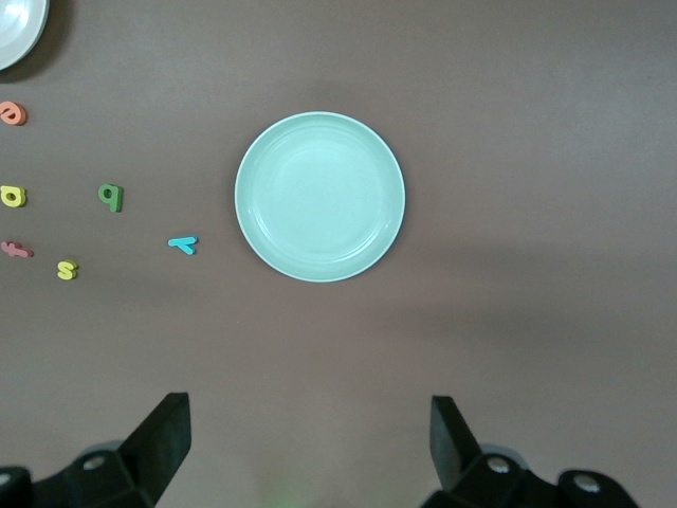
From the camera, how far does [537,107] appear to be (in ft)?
1.548

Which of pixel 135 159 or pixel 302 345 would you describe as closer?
pixel 135 159

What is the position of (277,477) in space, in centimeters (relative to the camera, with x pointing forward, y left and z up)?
(61.5, 9.6, -33.6)

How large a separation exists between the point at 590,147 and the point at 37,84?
2.145 feet

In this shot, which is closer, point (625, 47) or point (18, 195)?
point (625, 47)

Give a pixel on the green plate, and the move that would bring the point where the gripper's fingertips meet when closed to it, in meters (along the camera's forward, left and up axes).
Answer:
(319, 198), offset (0.333, 0.015, 0.129)

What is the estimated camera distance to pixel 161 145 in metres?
0.488

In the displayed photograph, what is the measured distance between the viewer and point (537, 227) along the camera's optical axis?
50.8 centimetres

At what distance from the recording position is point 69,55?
463 mm

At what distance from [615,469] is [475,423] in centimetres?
22.6

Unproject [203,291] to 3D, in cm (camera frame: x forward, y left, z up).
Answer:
(53.7, 18.1, -4.7)

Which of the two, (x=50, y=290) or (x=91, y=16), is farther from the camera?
(x=50, y=290)

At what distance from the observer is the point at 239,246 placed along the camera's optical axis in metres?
0.520

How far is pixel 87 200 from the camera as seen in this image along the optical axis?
50.7 cm

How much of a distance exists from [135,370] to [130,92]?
14.47 inches

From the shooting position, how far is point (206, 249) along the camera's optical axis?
1.711 feet

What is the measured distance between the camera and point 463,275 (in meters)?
0.526

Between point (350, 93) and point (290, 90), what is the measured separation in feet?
0.228
